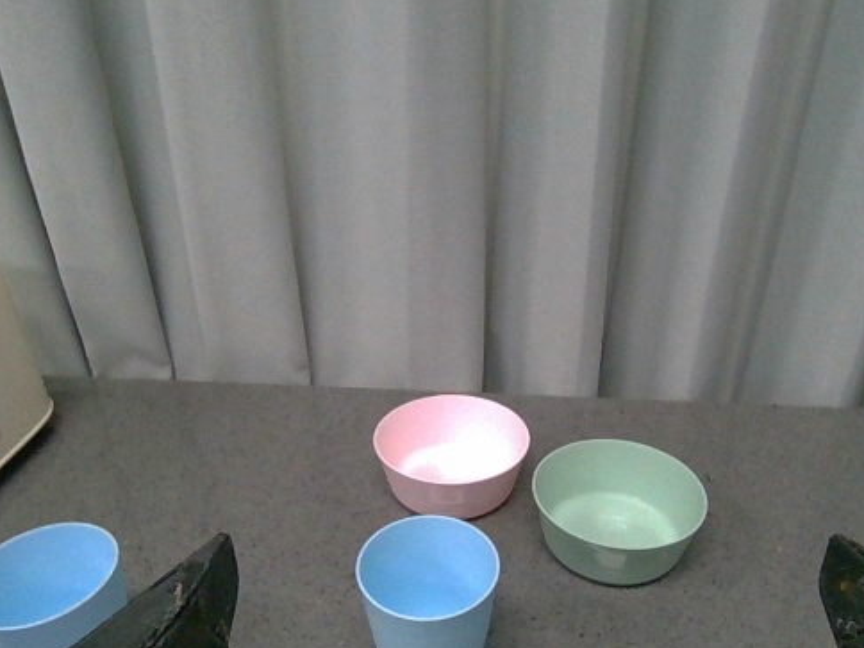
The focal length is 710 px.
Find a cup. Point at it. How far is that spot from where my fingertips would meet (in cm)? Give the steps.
Where the fingertips would meet: pixel (511, 553), depth ≈ 10.0 cm
Cup: pixel (425, 568), depth ≈ 42.7 cm
Forward = object depth - fingertip depth = 42.7 - 10.0 = 32.7 cm
Right of the fingertips ≈ -2.6 cm
Down from the fingertips ≈ 8.2 cm
Distance = sqrt(forward^2 + right^2 + down^2) = sqrt(32.7^2 + (-2.6)^2 + 8.2^2) = 33.8 cm
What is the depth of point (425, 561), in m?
0.425
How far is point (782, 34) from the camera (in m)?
0.547
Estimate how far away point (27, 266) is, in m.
0.661
